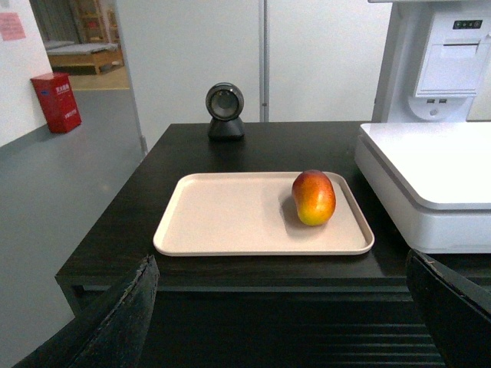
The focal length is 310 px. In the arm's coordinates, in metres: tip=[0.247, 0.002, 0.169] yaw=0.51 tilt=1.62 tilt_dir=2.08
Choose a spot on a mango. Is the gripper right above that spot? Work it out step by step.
Mango: at (313, 197)
Where the gripper would land: below the image
Error right in the image ≈ 0.078 m
Error up in the image ≈ 0.302 m
Image right, in the arm's axes = (cos(yaw), sin(yaw)) = (cos(0.51), sin(0.51)) = (0.873, 0.488)
Image up, in the arm's axes = (-sin(yaw), cos(yaw)) = (-0.488, 0.873)
Move = error right × image right + error up × image up = 0.078 × (0.873, 0.488) + 0.302 × (-0.488, 0.873) = (-0.079, 0.302) m
Goal = tip + move = (0.247, 0.002) + (-0.079, 0.302) = (0.168, 0.304) m
Length of the move = √((-0.079)² + 0.302²) = 0.312 m
Lined up (within 0.02 m)? 0.312 ≥ 0.02, so no
